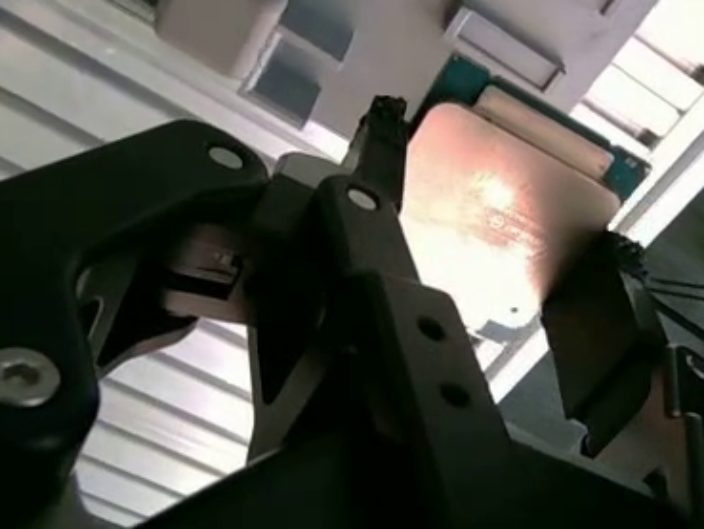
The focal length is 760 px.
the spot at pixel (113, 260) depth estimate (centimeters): 8.7
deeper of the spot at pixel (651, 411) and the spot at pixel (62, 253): spot at pixel (651, 411)
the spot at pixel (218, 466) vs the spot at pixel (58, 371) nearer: spot at pixel (58, 371)
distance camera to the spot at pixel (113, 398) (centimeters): 51.6
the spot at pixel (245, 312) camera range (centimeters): 11.0
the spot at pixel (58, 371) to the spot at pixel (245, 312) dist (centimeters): 4.3
